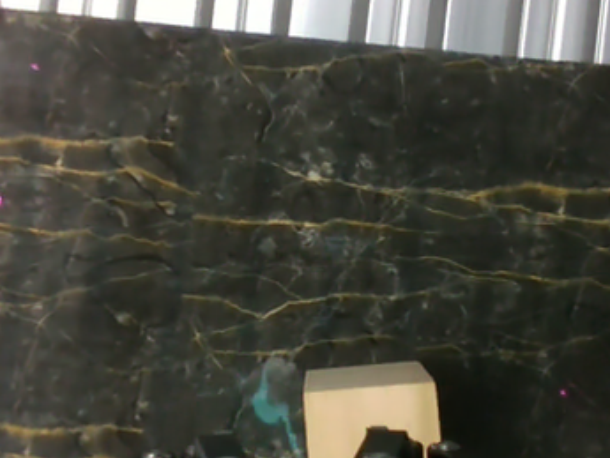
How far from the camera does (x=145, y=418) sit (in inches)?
15.86

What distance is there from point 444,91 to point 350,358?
0.143 meters

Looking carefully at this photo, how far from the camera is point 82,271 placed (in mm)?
404

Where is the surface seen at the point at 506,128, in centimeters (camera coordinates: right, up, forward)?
(10.2, 5.1, 40.1)

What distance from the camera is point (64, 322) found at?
40.4cm

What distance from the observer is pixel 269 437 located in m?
0.402

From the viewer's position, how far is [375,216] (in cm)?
40.2

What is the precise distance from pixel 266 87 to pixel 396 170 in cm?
7.9

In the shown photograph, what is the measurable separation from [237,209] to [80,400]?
124mm

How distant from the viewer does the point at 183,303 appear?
40.3cm

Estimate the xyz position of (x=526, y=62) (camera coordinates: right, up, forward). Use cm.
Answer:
(11.2, 8.4, 40.2)

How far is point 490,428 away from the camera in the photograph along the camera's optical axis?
1.310 ft

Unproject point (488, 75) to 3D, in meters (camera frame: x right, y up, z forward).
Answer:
(0.093, 0.078, 0.402)

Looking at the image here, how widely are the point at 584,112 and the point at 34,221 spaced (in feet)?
0.926

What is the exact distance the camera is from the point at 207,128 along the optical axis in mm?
404

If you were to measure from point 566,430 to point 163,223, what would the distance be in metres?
0.227

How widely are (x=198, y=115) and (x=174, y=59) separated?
0.103 ft

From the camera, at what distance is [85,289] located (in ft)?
1.325
